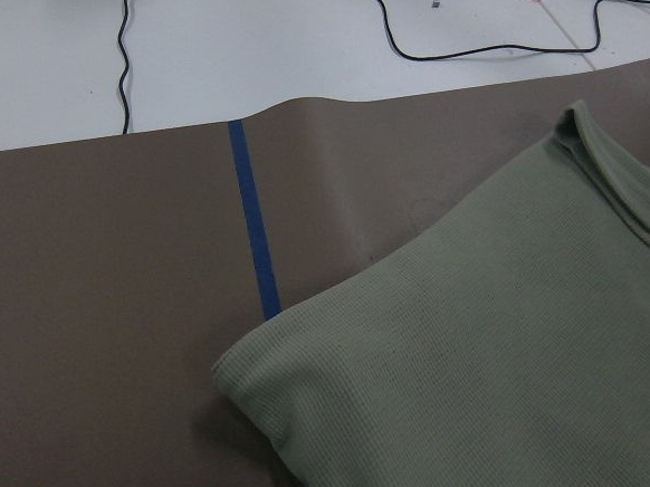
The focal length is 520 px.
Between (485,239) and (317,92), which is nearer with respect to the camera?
(485,239)

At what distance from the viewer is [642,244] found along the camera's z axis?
0.317m

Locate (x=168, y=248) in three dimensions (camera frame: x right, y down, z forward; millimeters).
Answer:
(-92, 3, 305)

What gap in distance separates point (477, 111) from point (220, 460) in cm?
28.9

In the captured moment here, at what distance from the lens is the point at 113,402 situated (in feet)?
0.831

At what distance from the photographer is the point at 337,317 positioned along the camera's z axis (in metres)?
0.277

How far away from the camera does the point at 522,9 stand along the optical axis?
0.646 meters

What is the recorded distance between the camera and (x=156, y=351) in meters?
0.269

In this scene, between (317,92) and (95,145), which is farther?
(317,92)

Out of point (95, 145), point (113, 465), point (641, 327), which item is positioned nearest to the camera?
point (113, 465)

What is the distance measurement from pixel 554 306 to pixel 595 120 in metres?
0.168

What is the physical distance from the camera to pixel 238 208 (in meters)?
0.323

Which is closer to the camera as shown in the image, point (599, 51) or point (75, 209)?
point (75, 209)

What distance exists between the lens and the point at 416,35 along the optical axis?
1.994ft

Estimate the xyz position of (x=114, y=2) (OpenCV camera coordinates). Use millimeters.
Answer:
(-253, -289, 621)

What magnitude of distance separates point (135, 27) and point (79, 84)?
0.109 meters

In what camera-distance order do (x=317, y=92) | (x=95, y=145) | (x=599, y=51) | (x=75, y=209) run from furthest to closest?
(x=599, y=51) > (x=317, y=92) > (x=95, y=145) > (x=75, y=209)

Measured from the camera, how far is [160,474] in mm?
236

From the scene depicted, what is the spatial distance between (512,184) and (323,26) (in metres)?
0.367

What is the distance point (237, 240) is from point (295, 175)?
61mm

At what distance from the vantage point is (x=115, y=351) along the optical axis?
26.8 cm

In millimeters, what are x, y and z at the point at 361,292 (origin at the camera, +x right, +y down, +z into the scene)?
(20, 27, 291)

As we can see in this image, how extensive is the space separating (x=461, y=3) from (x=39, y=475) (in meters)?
0.650
